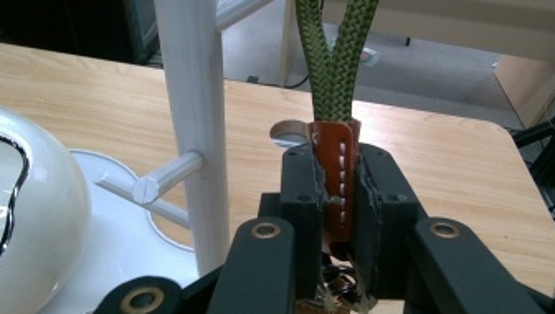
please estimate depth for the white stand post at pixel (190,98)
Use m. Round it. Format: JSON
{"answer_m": 0.13}
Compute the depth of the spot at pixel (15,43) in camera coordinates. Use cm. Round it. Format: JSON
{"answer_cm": 136}
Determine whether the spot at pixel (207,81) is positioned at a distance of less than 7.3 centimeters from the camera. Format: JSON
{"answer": false}
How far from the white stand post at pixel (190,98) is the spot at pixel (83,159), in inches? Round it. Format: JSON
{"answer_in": 9}
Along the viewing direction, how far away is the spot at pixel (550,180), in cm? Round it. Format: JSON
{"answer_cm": 127}
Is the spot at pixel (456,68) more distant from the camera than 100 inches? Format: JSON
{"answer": false}
